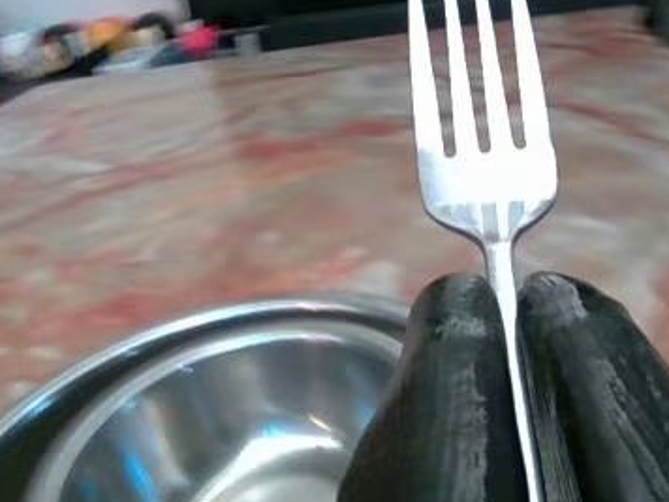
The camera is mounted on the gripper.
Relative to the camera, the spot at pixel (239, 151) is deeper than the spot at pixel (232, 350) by 13.4in.
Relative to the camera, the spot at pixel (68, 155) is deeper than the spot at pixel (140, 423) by 16.8in.
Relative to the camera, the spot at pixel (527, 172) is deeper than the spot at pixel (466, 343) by 1.9in.
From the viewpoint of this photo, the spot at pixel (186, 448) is 10.4in away.
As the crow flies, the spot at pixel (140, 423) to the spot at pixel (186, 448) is 0.7in.
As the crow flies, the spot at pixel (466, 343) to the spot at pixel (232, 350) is 7.9in.
